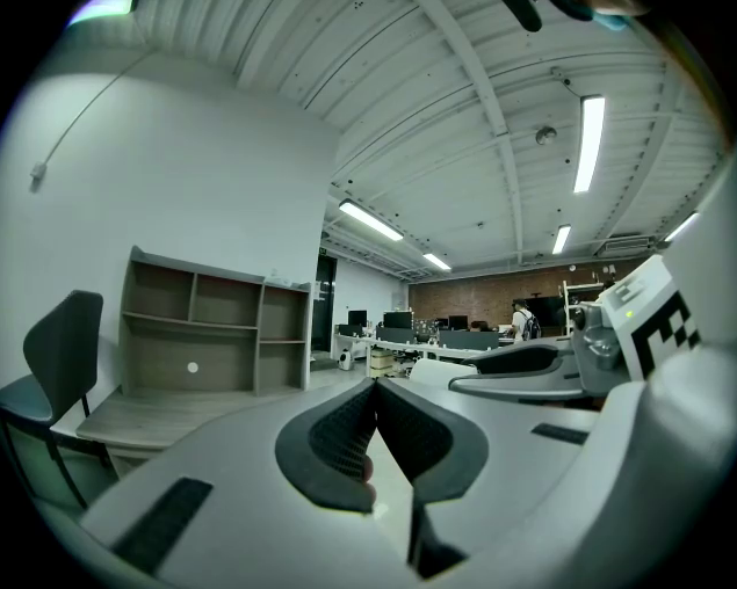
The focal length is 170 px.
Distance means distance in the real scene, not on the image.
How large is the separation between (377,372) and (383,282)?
2.955 m

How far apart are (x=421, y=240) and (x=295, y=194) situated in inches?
123.25

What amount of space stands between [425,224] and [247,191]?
2.871 metres

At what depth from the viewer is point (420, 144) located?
4.714 feet

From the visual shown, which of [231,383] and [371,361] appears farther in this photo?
[371,361]

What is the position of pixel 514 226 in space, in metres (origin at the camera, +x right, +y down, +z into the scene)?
(2.742, -1.278, 2.601)

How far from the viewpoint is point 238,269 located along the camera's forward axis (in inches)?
30.68

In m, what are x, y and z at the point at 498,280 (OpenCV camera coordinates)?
(3.577, -0.401, 4.170)

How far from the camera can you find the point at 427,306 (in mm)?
5381

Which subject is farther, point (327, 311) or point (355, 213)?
point (327, 311)

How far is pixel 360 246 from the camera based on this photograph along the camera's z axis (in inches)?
159.16

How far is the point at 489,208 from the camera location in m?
2.270

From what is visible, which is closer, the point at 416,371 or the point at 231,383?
the point at 416,371

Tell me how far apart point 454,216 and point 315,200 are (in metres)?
2.453

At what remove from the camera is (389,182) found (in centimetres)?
205.4

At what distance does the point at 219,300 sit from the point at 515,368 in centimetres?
105.0

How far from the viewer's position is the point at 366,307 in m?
4.896

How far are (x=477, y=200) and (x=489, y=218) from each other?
0.611 m

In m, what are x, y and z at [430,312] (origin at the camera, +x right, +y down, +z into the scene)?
(1.928, 0.566, 5.303)

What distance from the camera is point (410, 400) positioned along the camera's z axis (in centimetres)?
7.4

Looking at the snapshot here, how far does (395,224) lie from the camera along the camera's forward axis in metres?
3.071

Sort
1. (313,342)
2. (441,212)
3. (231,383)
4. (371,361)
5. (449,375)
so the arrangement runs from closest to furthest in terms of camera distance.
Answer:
(449,375) → (231,383) → (441,212) → (371,361) → (313,342)

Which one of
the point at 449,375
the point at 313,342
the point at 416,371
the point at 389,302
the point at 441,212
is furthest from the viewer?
the point at 389,302
